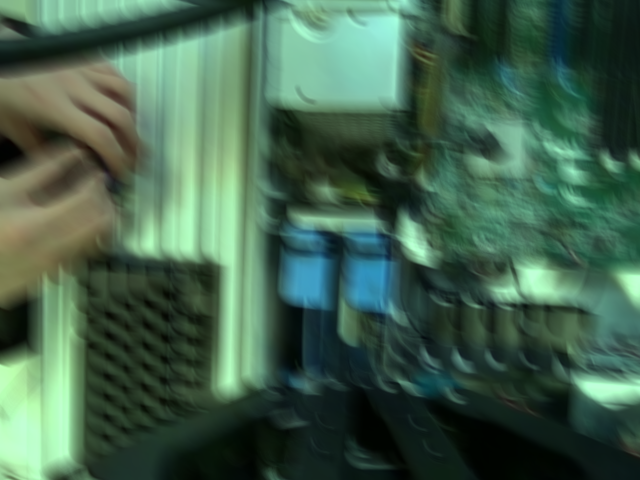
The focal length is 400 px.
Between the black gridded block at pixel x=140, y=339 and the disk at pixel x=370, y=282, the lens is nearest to the disk.
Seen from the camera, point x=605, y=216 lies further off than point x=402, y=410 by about 21.9 centimetres.
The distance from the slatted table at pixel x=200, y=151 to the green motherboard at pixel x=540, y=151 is 29.6 centimetres.
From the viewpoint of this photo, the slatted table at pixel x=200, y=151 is 36.9 centimetres away.
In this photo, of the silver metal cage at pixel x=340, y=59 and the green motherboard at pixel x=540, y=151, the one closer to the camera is the silver metal cage.
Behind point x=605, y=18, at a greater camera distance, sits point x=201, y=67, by 6.3 centimetres.
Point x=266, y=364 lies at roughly 23.6 centimetres from the camera.
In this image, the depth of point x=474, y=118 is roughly 31.8 centimetres.
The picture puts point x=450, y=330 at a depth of 25.7 centimetres.
